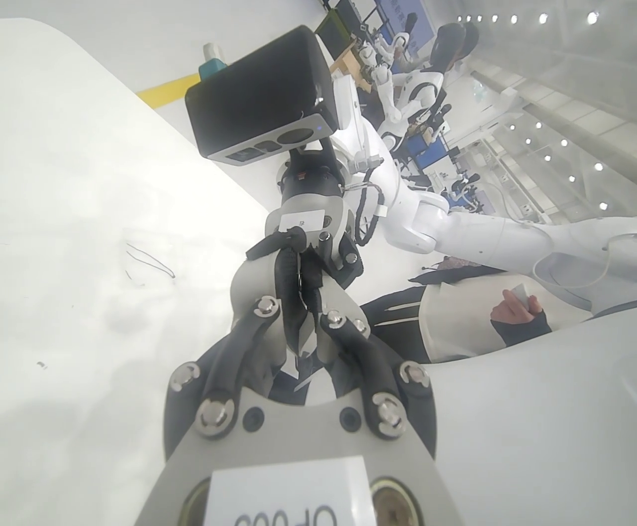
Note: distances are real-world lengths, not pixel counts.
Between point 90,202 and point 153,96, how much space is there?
140.1 centimetres

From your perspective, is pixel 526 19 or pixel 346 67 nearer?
pixel 346 67

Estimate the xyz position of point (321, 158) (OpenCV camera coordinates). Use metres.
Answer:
(0.013, -0.086, 0.185)

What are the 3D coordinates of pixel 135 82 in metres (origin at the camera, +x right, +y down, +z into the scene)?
(-0.977, -1.022, 1.269)

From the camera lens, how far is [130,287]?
0.378 meters

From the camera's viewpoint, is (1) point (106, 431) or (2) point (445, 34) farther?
(2) point (445, 34)

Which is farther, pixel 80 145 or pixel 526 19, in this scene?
pixel 526 19

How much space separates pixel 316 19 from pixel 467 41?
12.717ft

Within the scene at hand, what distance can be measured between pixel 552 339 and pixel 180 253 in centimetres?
60.9

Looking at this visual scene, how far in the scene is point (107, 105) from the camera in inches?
17.69

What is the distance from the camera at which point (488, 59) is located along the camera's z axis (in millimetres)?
5353

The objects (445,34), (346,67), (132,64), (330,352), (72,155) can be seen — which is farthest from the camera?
(346,67)

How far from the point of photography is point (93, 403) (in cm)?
30.6

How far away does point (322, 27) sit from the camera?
7.307 feet

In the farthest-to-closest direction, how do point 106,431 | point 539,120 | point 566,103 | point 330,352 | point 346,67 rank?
point 539,120
point 566,103
point 346,67
point 106,431
point 330,352

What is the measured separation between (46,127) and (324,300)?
568 mm

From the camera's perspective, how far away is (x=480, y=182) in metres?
5.102

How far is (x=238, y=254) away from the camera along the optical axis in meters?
0.555

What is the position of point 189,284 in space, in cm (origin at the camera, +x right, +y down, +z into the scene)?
(-23.7, 4.6, 44.9)

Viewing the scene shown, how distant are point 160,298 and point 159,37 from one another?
2047mm

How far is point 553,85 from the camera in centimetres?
435.6

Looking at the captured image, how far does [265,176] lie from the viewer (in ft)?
5.980

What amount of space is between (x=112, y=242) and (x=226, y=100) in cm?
41.5
